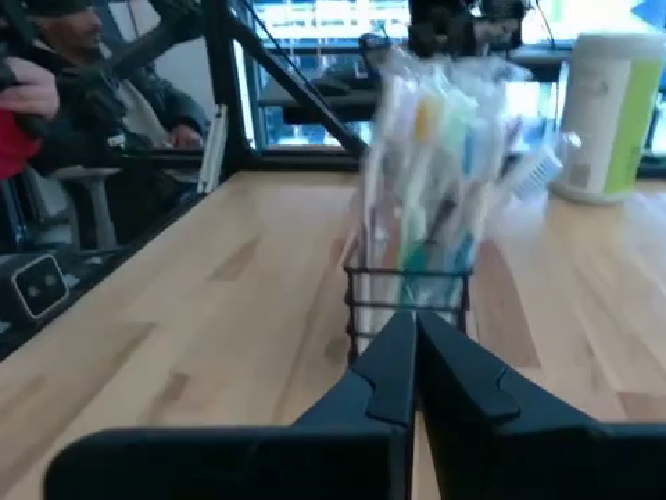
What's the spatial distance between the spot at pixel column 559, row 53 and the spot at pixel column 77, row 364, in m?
approximately 1.136 metres

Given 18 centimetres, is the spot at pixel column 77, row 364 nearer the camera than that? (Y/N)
N

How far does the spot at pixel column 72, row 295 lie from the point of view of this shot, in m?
approximately 0.431 metres

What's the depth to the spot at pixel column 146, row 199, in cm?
approximately 141.4 centimetres

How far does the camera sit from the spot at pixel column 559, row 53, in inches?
approximately 40.2 inches

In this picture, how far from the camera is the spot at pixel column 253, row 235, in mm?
approximately 545 millimetres

